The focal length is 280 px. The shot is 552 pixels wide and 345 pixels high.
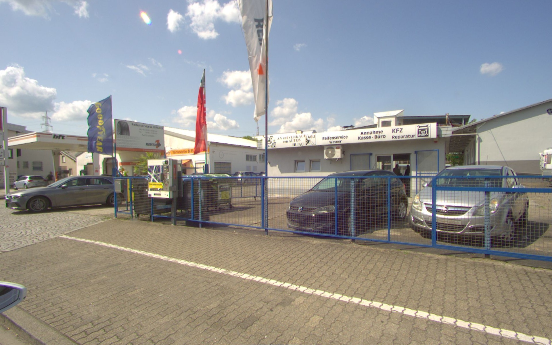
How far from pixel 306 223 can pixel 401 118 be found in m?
74.7

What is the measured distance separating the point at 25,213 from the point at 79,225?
4652 millimetres

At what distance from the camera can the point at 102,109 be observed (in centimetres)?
1700

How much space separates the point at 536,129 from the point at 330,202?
3034cm

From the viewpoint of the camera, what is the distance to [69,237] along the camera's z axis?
265 inches

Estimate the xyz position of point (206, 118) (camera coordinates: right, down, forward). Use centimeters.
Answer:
(-322, -263, 1296)

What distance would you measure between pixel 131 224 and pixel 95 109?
482 inches

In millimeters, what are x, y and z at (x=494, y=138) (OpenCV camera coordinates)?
(20913, -3590, 27040)

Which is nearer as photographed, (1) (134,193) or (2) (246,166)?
(1) (134,193)

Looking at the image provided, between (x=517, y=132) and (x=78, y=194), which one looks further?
(x=517, y=132)

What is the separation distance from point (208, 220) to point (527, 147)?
101ft

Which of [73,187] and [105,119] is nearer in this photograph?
[73,187]

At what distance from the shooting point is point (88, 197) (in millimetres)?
12309

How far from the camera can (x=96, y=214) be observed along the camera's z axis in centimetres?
1013

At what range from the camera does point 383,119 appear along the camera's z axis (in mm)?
74065

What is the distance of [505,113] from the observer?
2625cm

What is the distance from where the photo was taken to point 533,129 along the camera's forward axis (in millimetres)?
25576

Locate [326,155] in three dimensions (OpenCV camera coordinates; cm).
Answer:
(266, -112, 1487)

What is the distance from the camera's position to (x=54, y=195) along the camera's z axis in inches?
451

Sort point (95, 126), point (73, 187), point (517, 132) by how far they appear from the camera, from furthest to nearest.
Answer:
1. point (517, 132)
2. point (95, 126)
3. point (73, 187)

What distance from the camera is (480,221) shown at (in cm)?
494

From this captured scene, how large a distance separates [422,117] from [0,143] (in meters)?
75.7

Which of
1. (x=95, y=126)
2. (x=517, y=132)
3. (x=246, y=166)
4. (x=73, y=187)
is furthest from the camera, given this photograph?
(x=246, y=166)
